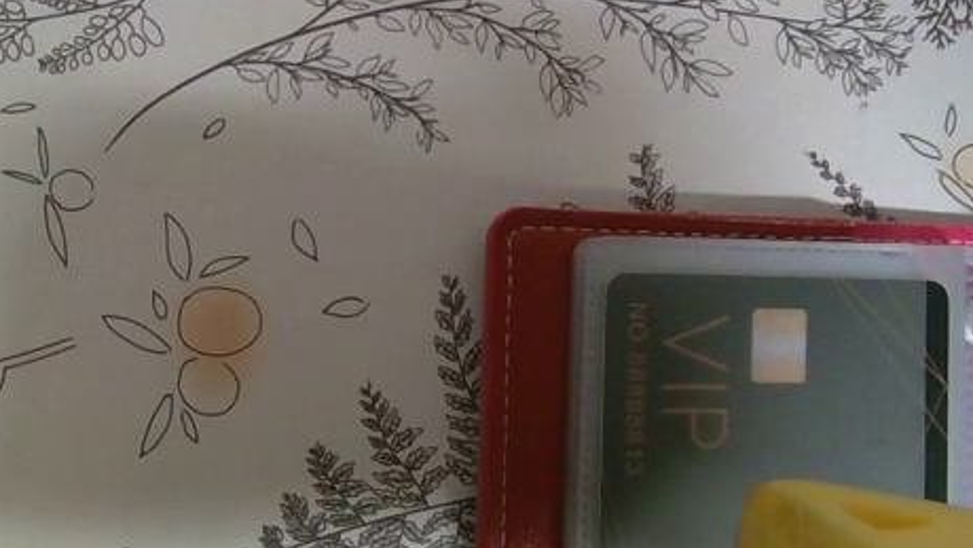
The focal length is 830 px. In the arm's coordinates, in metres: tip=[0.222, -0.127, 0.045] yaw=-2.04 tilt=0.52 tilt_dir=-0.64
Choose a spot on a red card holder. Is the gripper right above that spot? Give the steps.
Red card holder: at (531, 242)
Going straight down, the gripper lands at: (370, 447)
Gap right in the picture ≈ 0.024 m
Gap up in the picture ≈ 0.031 m
Picture right, in the arm's axes = (cos(yaw), sin(yaw)) = (cos(-2.04), sin(-2.04)) = (-0.452, -0.892)
Picture up, in the arm's axes = (-sin(yaw), cos(yaw)) = (0.892, -0.452)
Move = gap right × picture right + gap up × picture up = 0.024 × (-0.452, -0.892) + 0.031 × (0.892, -0.452) = (0.017, -0.035) m
Goal = tip + move = (0.222, -0.127) + (0.017, -0.035) = (0.239, -0.162) m
Length of the move = √(0.017² + (-0.035)²) = 0.039 m
Lined up (within 0.02 m)? 0.039 ≥ 0.02, so no
